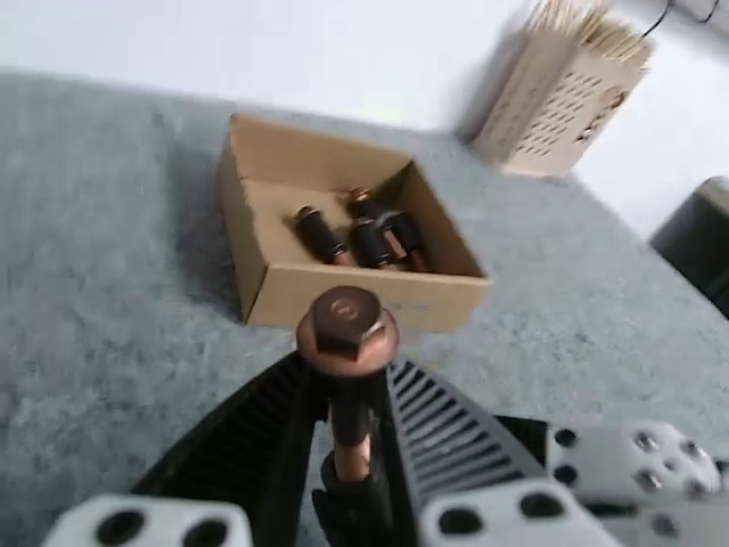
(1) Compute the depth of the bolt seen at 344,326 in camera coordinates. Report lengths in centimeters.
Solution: 9.6
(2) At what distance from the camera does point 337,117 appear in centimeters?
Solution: 56.2
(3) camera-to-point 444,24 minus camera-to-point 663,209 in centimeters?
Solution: -52.0
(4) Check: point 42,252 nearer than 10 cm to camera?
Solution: No
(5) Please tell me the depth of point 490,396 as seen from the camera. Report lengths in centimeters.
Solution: 32.9
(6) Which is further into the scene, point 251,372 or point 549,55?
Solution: point 549,55
